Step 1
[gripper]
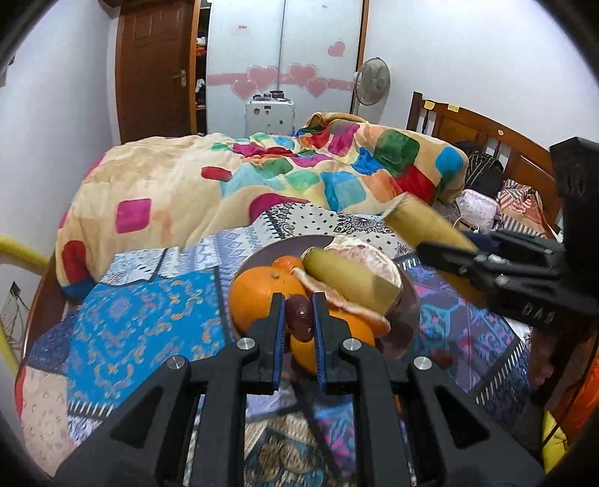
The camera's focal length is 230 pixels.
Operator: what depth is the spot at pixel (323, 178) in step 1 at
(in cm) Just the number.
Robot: 56.6
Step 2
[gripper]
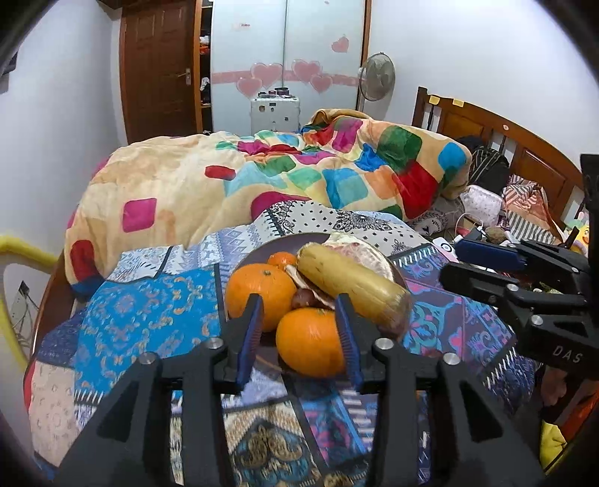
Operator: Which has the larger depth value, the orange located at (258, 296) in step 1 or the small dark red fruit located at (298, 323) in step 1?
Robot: orange
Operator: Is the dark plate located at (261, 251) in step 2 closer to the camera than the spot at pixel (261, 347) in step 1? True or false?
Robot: false
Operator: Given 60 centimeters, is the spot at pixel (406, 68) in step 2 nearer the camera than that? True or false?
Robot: false
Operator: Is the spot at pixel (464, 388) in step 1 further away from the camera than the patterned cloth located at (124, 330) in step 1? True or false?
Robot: false
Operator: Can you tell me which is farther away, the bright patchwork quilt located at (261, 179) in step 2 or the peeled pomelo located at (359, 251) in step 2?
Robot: bright patchwork quilt
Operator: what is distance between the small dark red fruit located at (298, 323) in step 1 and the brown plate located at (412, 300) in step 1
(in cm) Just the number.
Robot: 16.1
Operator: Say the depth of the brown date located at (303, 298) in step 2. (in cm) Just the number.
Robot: 18.6
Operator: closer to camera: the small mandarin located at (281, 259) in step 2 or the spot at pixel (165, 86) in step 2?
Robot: small mandarin located at (281, 259) in step 2
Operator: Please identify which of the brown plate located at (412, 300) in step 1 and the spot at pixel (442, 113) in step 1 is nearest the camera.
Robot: brown plate located at (412, 300) in step 1
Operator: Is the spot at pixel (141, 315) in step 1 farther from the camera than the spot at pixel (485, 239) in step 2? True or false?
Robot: false
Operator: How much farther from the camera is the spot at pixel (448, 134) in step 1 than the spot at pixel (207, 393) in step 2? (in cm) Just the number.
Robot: 109.3
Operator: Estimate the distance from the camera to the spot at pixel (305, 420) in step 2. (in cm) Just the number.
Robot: 14.6
